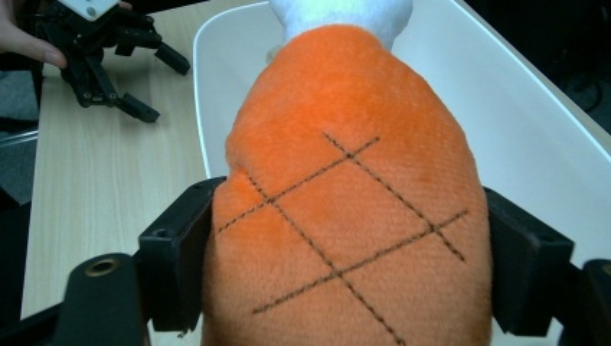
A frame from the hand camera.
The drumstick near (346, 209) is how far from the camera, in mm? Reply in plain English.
Approximately 62 mm.
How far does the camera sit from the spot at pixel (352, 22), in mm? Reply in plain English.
The depth is 85 mm.
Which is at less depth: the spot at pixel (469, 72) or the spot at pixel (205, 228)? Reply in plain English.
The spot at pixel (205, 228).
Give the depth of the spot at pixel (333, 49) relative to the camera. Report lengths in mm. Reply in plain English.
It's roughly 76 mm from the lens.
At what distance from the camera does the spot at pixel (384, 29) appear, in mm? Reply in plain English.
90 mm from the camera.
